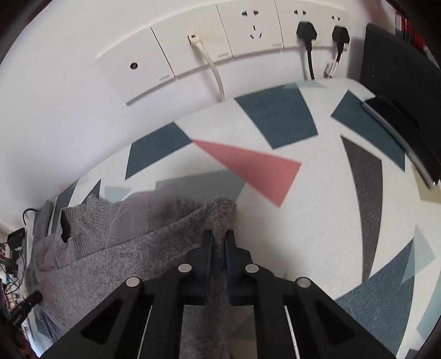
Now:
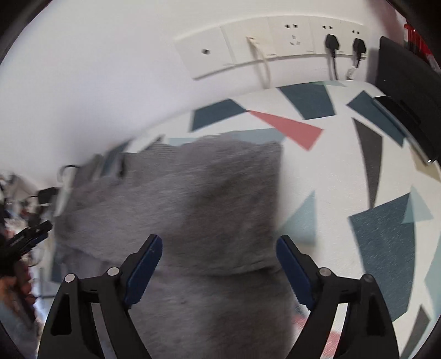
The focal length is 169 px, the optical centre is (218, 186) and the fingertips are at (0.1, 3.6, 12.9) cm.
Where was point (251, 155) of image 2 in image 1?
[192, 228]
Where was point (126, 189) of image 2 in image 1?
[70, 258]
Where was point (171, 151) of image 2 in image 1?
[104, 213]
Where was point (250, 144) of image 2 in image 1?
[193, 204]
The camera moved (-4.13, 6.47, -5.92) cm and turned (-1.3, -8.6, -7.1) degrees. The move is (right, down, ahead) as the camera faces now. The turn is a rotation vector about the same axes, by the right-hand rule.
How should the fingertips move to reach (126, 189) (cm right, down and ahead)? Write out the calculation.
Match in image 1: (70, 258)
Lens distortion: too large to triangulate
Estimated depth ≈ 24.0 cm
Right of the camera ≈ -14.7 cm
Down from the camera ≈ 0.4 cm
Offset = (right, down, depth) - fingertips = (-14.7, 0.4, 24.0) - (0.1, 3.6, 12.9) = (-14.8, -3.2, 11.1) cm
Between the fingers? no
